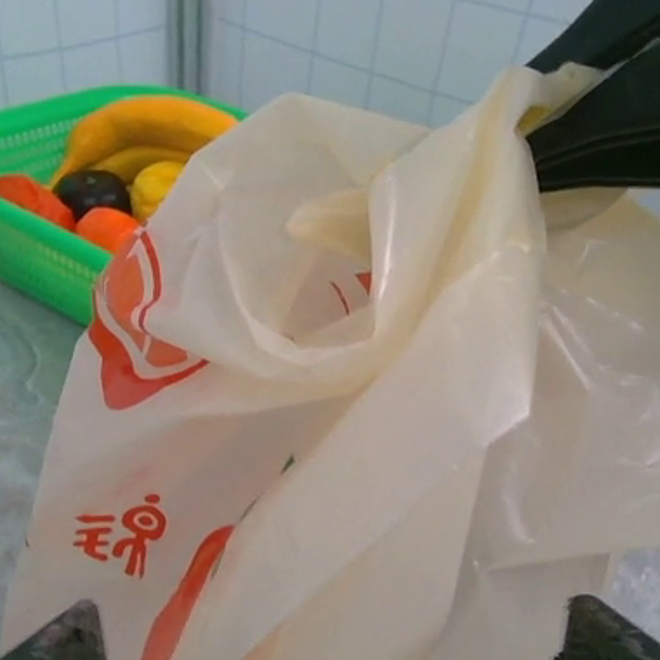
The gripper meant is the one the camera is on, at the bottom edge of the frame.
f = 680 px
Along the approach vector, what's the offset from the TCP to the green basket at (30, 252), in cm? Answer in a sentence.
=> Projected onto the approach axis, the distance from the fingertips to the green basket at (30, 252) comes to 38cm.
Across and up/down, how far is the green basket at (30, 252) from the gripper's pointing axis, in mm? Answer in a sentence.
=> In the gripper's frame, pointing the fingers straight at the green basket at (30, 252) calls for a shift of 201mm left and 48mm down.
